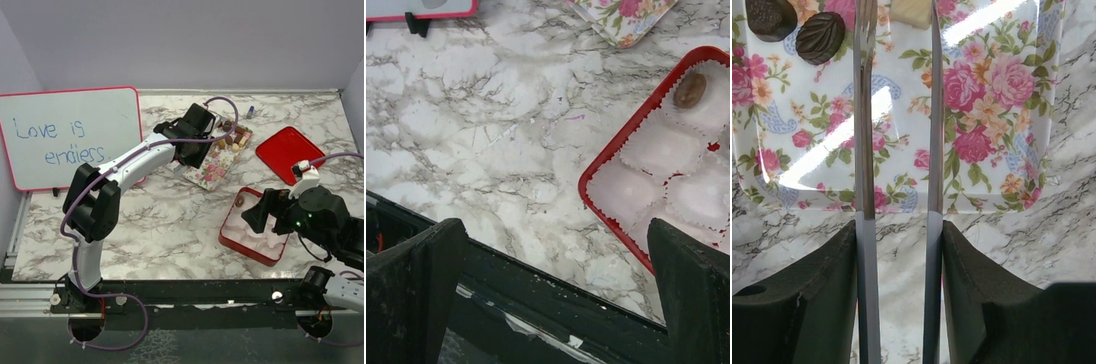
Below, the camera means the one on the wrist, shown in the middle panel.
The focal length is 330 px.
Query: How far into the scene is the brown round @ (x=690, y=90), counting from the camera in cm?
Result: 31.6 centimeters
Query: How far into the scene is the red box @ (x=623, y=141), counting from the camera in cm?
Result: 33.6 centimeters
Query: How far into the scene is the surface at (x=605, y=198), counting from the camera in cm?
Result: 35.8 centimeters
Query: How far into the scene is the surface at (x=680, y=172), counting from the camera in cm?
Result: 31.6 centimeters
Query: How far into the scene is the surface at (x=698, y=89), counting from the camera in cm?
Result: 31.4 centimeters
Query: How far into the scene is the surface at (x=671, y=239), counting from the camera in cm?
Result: 11.4 centimeters
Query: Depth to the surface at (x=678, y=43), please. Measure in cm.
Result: 34.7 centimeters
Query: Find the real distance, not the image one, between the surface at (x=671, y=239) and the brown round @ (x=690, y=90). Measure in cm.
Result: 25.0 centimeters
